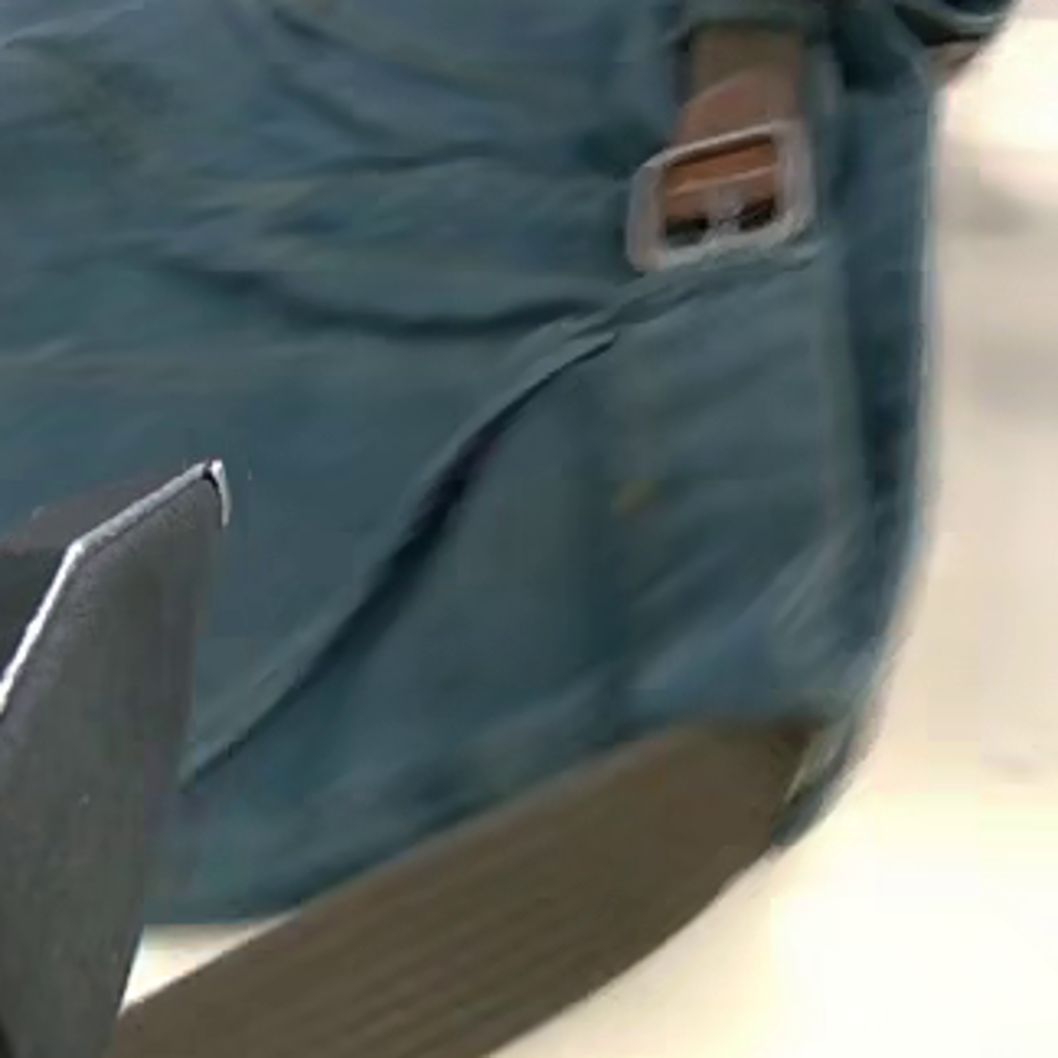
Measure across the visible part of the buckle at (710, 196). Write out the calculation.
Real size ≈ 4.8 cm
Opposite edges: (629, 214), (811, 176)
Size in pixels = √((811 − 629)² + (214 − 176)²) = 186 px
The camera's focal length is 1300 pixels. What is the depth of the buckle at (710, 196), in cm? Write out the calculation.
Depth = focal length × real size / size in pixels = 1300 × 4.8 / 186 = 33.5 cm
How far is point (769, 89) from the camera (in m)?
0.342
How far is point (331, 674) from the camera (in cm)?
25.2
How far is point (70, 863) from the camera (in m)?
0.070
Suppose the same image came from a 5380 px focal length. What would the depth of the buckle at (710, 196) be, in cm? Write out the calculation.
Depth = focal length × real size / size in pixels = 5380 × 4.8 / 186 = 138.8 cm
